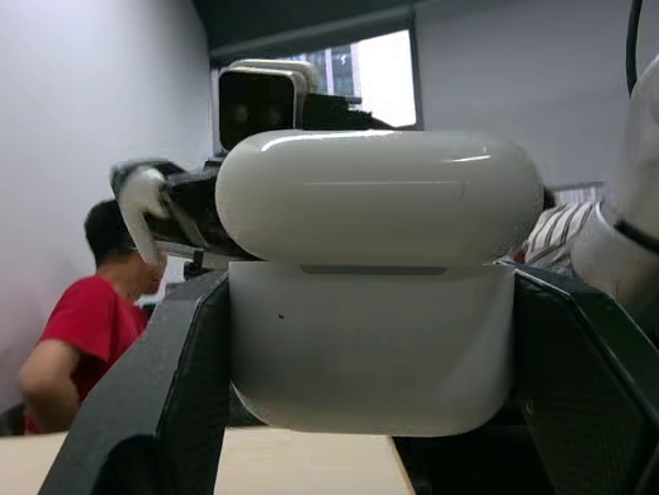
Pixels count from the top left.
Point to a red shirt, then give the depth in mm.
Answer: (84, 325), 942 millimetres
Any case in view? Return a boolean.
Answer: True
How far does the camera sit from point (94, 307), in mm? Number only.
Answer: 969
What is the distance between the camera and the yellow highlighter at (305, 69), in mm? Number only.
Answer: No yellow highlighter visible.
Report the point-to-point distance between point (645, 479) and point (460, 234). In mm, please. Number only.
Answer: 39
